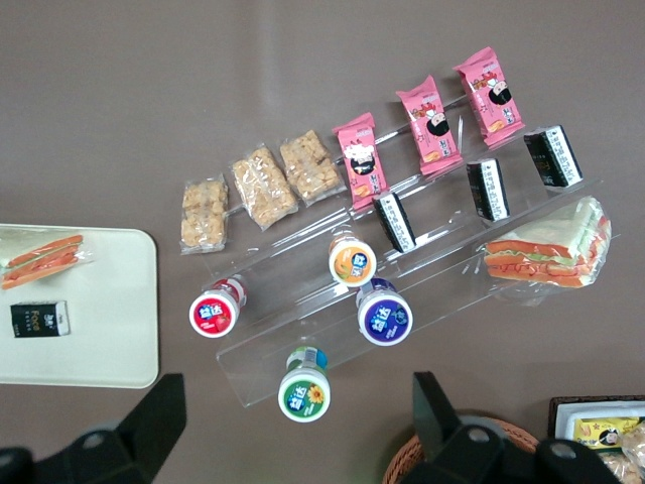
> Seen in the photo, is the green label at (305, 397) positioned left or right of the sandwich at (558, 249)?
left
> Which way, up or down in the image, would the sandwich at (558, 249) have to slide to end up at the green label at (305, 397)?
down
